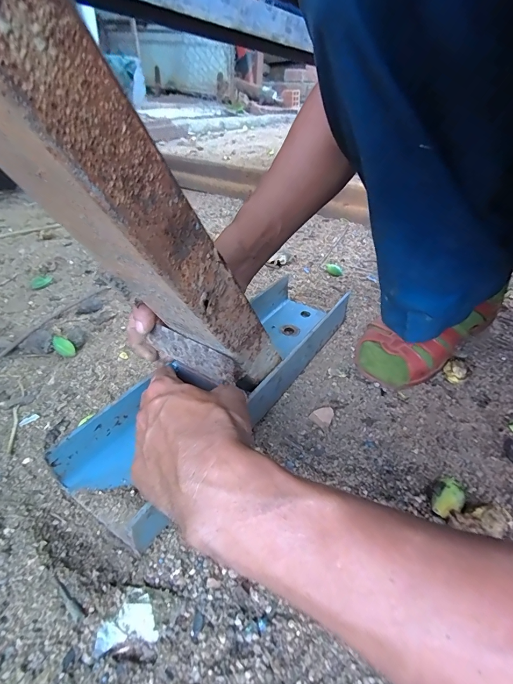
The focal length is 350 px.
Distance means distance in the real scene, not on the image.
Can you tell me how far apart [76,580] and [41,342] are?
0.979ft

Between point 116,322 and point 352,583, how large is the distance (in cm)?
42.7

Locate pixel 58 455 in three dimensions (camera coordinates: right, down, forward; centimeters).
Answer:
(-15.6, 9.0, 27.8)

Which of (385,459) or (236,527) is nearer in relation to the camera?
(236,527)

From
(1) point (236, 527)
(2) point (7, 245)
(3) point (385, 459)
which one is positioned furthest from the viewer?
(2) point (7, 245)

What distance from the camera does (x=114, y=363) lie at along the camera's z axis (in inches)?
16.38

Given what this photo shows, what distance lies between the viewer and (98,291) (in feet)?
1.788

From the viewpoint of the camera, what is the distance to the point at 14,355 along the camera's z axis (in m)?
0.421

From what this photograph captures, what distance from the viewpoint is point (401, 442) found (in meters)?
0.334

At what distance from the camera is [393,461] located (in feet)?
1.040

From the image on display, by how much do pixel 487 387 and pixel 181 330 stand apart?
34.3 cm

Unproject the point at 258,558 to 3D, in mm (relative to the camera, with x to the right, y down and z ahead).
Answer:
(1, 97, 158)

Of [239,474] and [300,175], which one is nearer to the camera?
[239,474]

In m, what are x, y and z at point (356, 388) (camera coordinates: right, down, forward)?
(0.112, 0.052, 0.392)

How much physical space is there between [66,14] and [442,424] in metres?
0.396

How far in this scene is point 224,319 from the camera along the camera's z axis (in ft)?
0.835

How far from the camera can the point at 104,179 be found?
0.145m

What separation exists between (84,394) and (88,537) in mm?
152

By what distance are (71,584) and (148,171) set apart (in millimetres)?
256

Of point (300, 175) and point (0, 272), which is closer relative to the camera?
point (300, 175)

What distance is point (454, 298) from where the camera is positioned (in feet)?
1.149

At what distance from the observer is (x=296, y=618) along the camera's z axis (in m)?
0.224

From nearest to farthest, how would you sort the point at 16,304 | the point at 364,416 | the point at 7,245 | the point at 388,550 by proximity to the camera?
1. the point at 388,550
2. the point at 364,416
3. the point at 16,304
4. the point at 7,245
